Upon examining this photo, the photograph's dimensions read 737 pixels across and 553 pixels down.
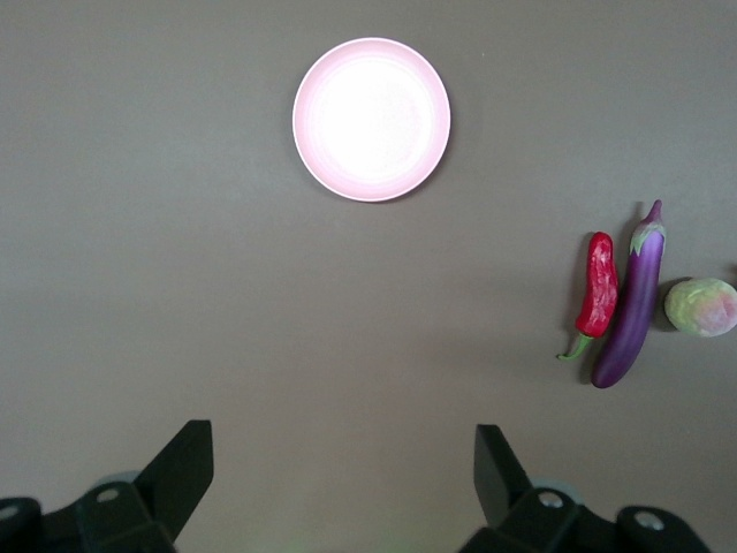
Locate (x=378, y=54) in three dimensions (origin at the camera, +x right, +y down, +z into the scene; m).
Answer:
(0.008, -0.282, 0.553)

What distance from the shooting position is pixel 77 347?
0.649 m

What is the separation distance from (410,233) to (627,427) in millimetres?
409

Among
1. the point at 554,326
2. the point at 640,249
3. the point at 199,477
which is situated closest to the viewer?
the point at 199,477

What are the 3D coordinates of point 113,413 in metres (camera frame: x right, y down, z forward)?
(-0.386, 0.196, 0.660)

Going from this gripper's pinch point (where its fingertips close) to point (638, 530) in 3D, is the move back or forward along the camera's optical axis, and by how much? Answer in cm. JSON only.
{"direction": "back", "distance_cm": 7.1}

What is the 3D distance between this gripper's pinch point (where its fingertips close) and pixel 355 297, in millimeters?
453

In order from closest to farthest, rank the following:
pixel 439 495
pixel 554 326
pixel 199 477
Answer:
pixel 199 477, pixel 554 326, pixel 439 495

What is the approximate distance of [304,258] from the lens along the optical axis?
61.1 centimetres

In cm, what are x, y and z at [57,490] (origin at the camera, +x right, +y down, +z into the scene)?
(-48.7, 32.2, 68.4)

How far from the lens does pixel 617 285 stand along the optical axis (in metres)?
0.570

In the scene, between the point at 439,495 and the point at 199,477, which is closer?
the point at 199,477

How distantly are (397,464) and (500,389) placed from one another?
7.23 inches

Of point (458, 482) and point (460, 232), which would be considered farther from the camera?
point (458, 482)

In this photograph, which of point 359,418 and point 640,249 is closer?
point 640,249

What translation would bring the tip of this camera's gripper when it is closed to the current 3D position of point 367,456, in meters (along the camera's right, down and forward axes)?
(0.004, 0.192, 0.482)

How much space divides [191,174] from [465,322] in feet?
1.391

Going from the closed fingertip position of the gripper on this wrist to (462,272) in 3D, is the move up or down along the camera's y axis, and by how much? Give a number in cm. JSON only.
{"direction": "up", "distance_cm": 7.4}

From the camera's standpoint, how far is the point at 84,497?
105 mm

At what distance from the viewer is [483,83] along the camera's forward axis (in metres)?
0.566

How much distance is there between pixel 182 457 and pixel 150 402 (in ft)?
1.995

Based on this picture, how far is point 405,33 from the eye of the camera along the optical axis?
562 millimetres

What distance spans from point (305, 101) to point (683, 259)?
1.760 ft

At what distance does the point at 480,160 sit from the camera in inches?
22.86

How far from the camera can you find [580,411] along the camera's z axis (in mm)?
621

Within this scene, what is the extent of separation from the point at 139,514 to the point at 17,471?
31.68 inches

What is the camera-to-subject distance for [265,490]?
0.664 m
